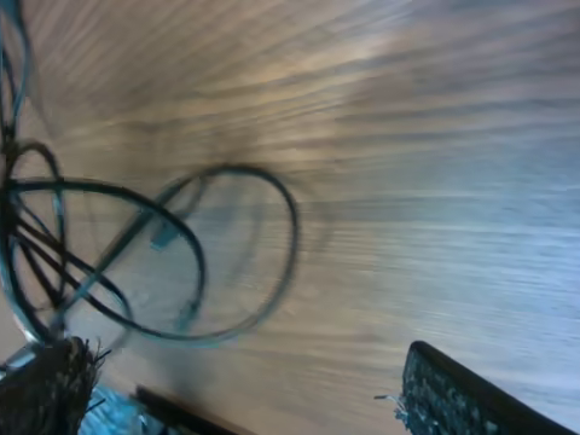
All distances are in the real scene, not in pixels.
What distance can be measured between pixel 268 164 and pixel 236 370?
23.0 centimetres

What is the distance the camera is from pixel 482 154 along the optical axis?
0.156 meters

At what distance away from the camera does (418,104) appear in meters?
0.158

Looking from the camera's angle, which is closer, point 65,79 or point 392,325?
point 392,325

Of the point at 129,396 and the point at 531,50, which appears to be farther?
the point at 129,396

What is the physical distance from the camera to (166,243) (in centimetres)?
31.1

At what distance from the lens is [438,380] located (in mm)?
81

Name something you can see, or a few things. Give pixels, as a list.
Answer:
- cables (52,185)

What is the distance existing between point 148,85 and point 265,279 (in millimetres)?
145

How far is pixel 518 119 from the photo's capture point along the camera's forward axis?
14.4cm

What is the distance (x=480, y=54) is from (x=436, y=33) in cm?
1.7

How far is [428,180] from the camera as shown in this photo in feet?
0.565

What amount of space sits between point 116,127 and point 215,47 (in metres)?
0.116

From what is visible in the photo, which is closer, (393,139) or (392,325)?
(393,139)

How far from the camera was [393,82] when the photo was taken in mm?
158

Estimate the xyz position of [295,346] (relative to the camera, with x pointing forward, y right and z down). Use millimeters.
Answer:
(290, 3, 95)

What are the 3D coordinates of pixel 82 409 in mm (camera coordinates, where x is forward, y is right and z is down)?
(82, -46, 42)

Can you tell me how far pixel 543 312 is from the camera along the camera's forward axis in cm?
17.7
